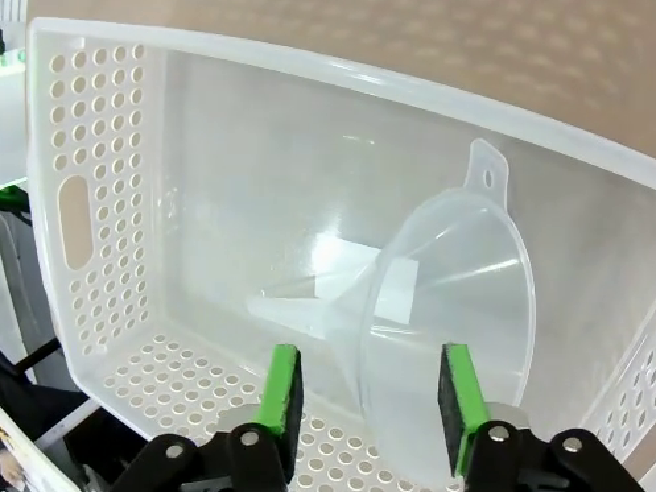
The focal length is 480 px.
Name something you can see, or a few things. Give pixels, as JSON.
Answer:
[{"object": "clear funnel", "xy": [453, 293]}]

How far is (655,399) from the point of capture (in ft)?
0.47

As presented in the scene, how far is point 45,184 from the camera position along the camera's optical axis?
0.661ft

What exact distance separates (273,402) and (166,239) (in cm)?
19.2

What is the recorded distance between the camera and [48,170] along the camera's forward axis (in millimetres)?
200

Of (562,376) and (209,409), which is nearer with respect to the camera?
(562,376)

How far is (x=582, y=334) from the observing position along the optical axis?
0.18 meters

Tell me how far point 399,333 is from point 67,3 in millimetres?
284

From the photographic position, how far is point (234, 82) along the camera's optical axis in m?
0.22

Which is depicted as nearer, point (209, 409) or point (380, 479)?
point (380, 479)

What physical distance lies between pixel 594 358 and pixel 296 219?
15.4 cm

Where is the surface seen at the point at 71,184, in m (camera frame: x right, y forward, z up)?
(-0.128, 0.214, 0.031)

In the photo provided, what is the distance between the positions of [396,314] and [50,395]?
202.3 centimetres

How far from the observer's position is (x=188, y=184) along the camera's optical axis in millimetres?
255

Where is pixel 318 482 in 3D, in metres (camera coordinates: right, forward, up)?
(-0.006, 0.233, -0.125)

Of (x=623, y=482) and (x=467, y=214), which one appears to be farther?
(x=467, y=214)

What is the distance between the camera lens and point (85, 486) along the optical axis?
1575 millimetres

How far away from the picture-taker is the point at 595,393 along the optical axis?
19.1cm
